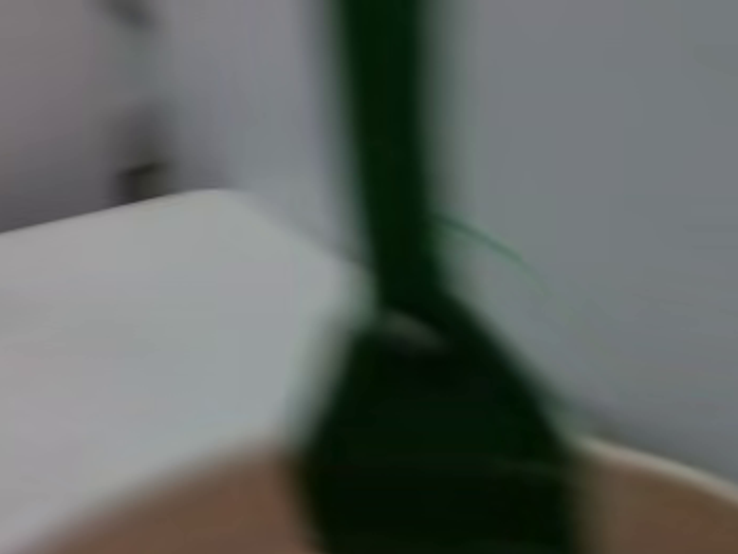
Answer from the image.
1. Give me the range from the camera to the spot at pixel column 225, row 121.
about 73.5 cm
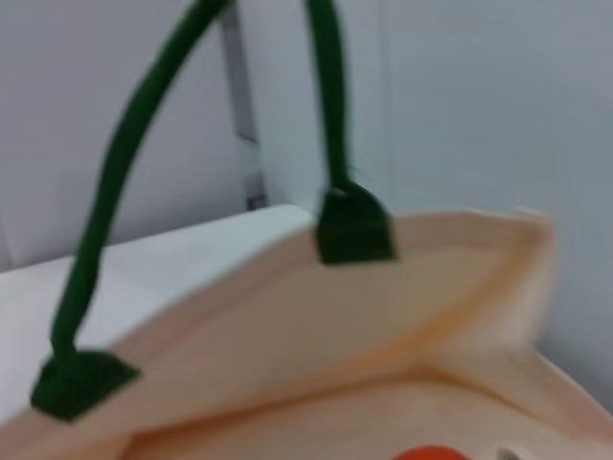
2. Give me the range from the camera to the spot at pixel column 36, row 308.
about 64.6 cm
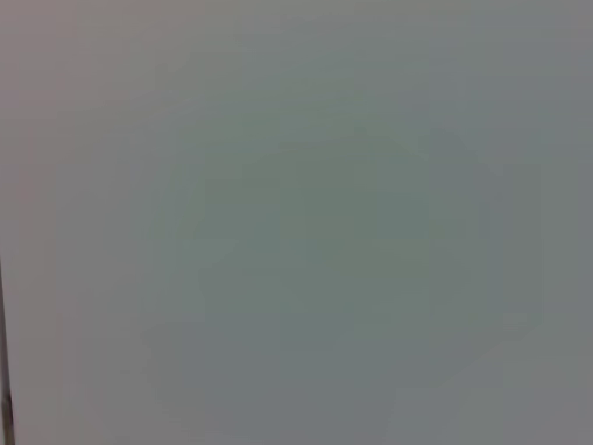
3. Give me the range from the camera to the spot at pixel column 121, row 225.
about 31.4 cm
